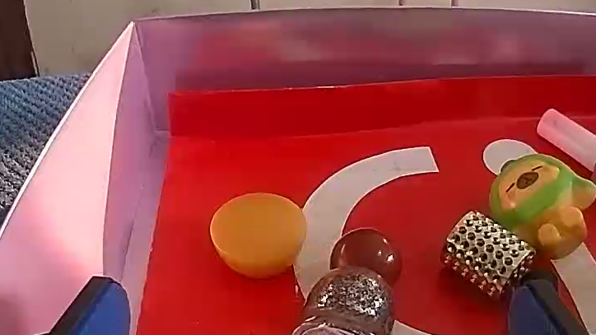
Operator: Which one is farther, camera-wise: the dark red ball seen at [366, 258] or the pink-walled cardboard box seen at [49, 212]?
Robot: That would be the dark red ball.
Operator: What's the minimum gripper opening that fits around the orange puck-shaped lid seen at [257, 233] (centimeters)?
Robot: Around 3.7 centimeters, I'd say.
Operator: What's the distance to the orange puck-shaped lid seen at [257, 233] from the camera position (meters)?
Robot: The depth is 0.194 meters.
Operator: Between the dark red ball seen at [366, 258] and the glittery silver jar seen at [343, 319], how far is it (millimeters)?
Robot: roughly 31 millimeters
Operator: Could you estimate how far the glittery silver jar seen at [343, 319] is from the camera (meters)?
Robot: About 0.150 meters from the camera.
